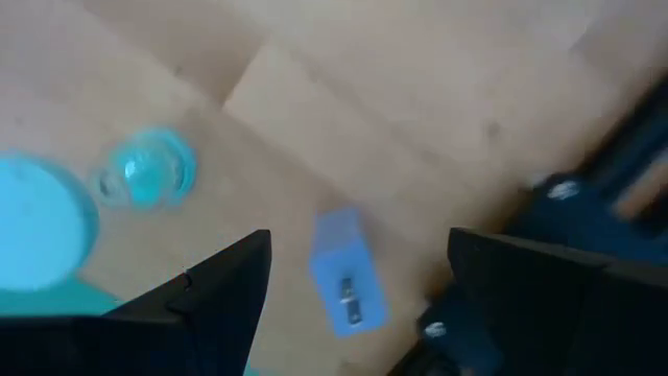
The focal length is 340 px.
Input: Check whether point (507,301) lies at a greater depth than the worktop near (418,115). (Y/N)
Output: N
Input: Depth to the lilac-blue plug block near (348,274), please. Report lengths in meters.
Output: 0.148m or so.
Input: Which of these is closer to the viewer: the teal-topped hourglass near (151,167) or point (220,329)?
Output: Pretty sure it's point (220,329).
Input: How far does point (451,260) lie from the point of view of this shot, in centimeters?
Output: Roughly 10.8cm.
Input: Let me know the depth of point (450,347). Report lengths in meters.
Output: 0.201m, roughly.
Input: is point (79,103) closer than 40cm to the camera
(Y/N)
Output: Y
